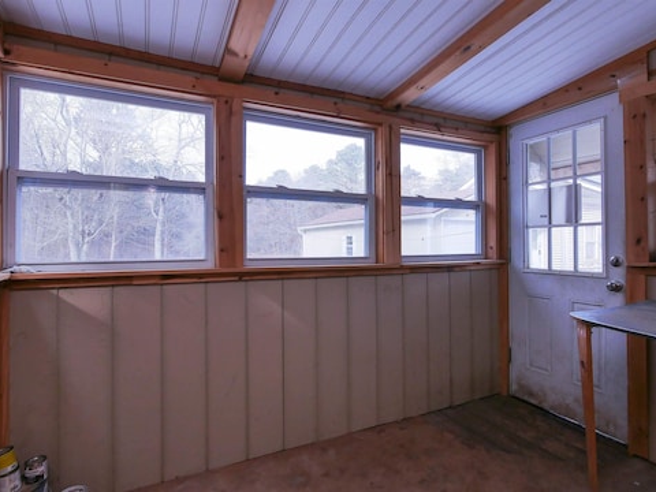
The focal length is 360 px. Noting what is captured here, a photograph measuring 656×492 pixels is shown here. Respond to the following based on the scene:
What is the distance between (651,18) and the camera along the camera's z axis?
1.82 meters

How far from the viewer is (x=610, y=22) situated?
1827 mm

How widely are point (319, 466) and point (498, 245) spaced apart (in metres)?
2.13

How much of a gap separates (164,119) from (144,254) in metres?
0.77

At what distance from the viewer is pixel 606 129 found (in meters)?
2.31

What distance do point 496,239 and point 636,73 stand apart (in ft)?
4.46

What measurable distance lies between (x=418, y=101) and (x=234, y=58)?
1.36 meters

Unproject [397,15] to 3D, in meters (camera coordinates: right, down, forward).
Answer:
(0.33, -1.09, 1.72)

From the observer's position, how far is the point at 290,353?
2.22 meters

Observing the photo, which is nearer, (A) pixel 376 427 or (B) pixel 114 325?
(B) pixel 114 325

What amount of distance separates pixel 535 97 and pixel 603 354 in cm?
183

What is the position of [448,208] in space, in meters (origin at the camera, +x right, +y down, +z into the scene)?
(0.98, -0.30, 2.93)

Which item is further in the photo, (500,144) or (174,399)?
(500,144)

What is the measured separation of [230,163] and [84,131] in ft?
2.41

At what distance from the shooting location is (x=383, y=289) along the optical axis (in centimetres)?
251

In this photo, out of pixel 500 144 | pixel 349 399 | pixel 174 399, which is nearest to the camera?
pixel 174 399

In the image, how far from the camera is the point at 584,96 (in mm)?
2380

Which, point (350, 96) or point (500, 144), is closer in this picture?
point (350, 96)

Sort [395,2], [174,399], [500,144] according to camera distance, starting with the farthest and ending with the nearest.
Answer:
[500,144]
[174,399]
[395,2]

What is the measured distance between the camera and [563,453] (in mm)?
2116

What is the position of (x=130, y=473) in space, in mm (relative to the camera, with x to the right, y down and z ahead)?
(-1008, 1162, 1857)

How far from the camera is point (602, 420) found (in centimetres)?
231

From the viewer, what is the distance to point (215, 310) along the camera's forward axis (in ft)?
6.67
